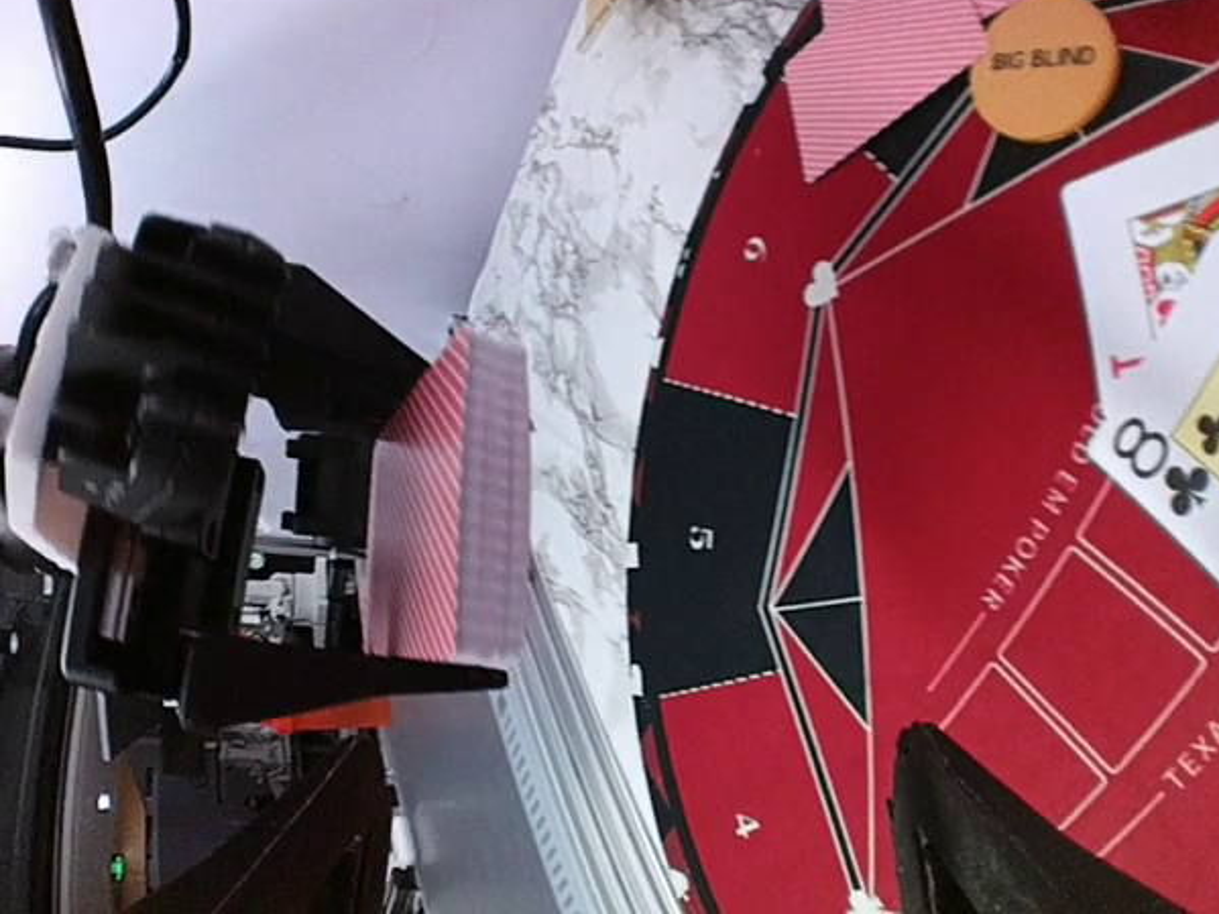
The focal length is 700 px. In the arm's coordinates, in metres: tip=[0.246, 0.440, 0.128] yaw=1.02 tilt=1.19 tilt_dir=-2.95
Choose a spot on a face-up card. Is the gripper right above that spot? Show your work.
Face-up card: pixel (1201, 440)
Where the gripper would land: (1024, 691)
Gap right in the image ≈ 0.054 m
Gap up in the image ≈ 0.052 m
Image right, in the arm's axes = (cos(yaw), sin(yaw)) = (cos(1.02), sin(1.02)) = (0.523, 0.852)
Image up, in the arm's axes = (-sin(yaw), cos(yaw)) = (-0.852, 0.523)
Move = gap right × image right + gap up × image up = 0.054 × (0.523, 0.852) + 0.052 × (-0.852, 0.523) = (-0.016, 0.073) m
Target = tip + move = (0.246, 0.440) + (-0.016, 0.073) = (0.230, 0.513) m
Length of the move = √((-0.016)² + 0.073²) = 0.075 m
Lined up (within 0.02 m)? 0.075 ≥ 0.02, so no
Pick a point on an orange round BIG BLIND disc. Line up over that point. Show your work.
Orange round BIG BLIND disc: pixel (1047, 78)
Where the gripper would land: (1024, 691)
Gap right in the image ≈ 0.045 m
Gap up in the image ≈ 0.156 m
Image right, in the arm's axes = (cos(yaw), sin(yaw)) = (cos(1.02), sin(1.02)) = (0.523, 0.852)
Image up, in the arm's axes = (-sin(yaw), cos(yaw)) = (-0.852, 0.523)
Move = gap right × image right + gap up × image up = 0.045 × (0.523, 0.852) + 0.156 × (-0.852, 0.523) = (-0.109, 0.120) m
Target = tip + move = (0.246, 0.440) + (-0.109, 0.120) = (0.137, 0.560) m
Length of the move = √((-0.109)² + 0.120²) = 0.162 m
Lined up already (within 0.02 m)? 0.162 ≥ 0.02, so no
